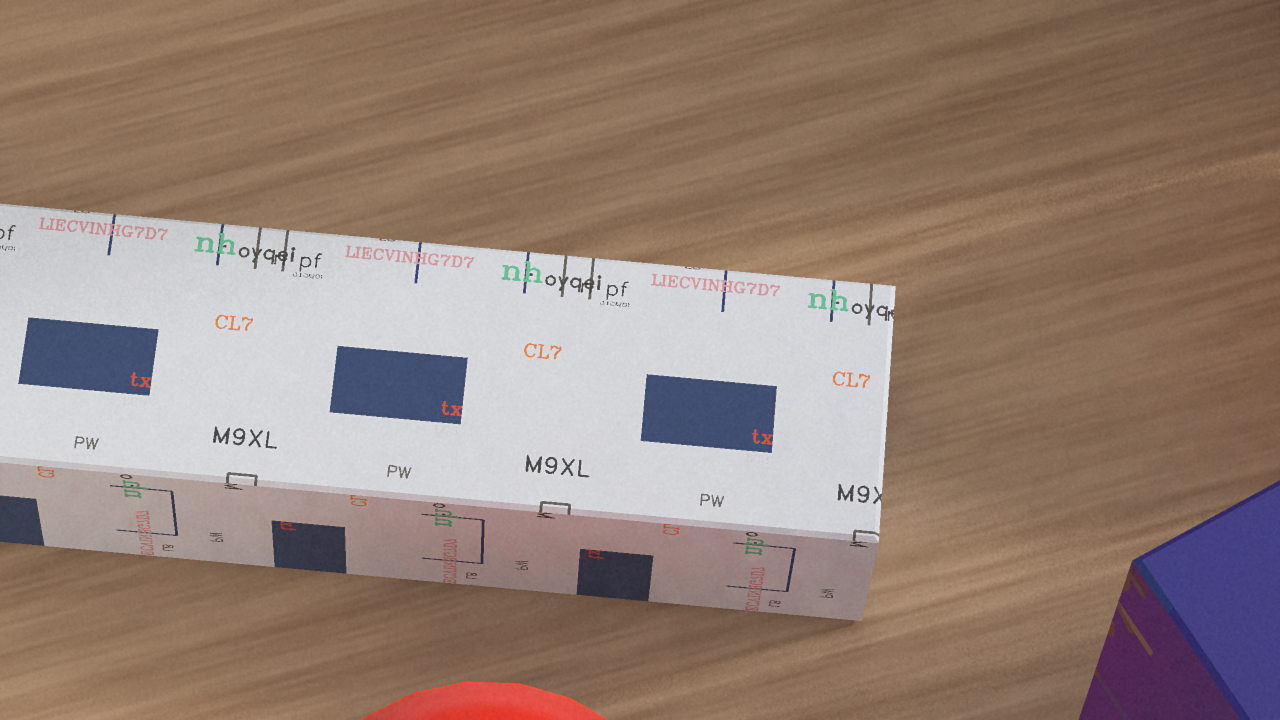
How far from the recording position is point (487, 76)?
2.810 feet

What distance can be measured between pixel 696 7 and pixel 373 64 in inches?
2.31

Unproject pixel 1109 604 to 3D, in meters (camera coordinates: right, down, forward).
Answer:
(0.079, 0.041, 0.817)

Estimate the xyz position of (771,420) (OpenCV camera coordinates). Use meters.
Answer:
(0.022, 0.010, 0.792)

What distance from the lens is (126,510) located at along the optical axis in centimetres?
79.7

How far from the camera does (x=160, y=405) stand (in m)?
0.788

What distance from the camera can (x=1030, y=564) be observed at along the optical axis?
0.820 m

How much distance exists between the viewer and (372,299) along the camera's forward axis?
0.798 metres

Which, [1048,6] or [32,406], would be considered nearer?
[32,406]

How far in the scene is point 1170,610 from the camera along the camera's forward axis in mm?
588

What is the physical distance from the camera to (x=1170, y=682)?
60.0cm

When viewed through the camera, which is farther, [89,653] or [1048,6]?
[1048,6]

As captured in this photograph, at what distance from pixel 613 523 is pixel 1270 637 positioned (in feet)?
0.703

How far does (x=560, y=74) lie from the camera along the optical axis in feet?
2.812

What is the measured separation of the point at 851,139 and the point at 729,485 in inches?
3.66

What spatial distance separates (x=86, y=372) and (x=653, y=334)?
93mm

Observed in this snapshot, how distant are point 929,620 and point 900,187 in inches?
3.24

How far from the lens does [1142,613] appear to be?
59.7cm

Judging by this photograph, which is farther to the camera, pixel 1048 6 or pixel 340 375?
pixel 1048 6

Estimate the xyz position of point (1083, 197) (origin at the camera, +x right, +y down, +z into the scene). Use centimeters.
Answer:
(7.8, -2.9, 85.1)

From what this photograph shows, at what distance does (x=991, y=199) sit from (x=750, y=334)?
72 millimetres
